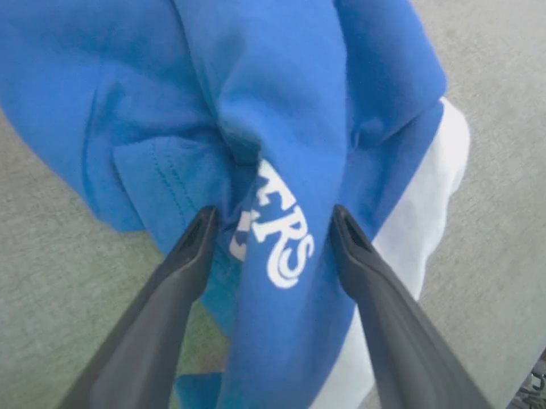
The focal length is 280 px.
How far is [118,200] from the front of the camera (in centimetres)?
10.7

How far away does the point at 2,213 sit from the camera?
0.095 m

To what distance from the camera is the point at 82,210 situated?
0.103 metres

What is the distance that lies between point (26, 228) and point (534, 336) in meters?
0.269

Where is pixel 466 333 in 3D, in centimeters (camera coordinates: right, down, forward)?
(10.3, 6.9, 15.0)

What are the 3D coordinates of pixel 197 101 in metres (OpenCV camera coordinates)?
(-0.032, -0.044, 0.115)

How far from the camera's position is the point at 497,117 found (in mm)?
192

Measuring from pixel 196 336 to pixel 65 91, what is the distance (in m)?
0.111

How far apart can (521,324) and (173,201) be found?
20.9 cm

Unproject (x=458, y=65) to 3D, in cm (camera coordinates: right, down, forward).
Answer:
(13.1, -9.9, 19.2)

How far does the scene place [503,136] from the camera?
190 mm

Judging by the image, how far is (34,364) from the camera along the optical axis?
0.291 feet

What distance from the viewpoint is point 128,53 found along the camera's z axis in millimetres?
108

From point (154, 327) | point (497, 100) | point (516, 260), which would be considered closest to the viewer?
point (154, 327)

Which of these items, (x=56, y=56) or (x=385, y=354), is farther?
(x=56, y=56)

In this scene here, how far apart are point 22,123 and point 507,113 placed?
11.25 inches

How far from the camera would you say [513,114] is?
0.199 meters

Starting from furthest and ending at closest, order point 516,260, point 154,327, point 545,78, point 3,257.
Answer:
point 545,78, point 516,260, point 3,257, point 154,327

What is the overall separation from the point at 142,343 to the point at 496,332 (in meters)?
0.187

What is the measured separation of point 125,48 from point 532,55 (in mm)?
313

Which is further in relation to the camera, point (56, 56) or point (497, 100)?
point (497, 100)

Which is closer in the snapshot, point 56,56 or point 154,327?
point 154,327

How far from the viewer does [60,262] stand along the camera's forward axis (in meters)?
0.097
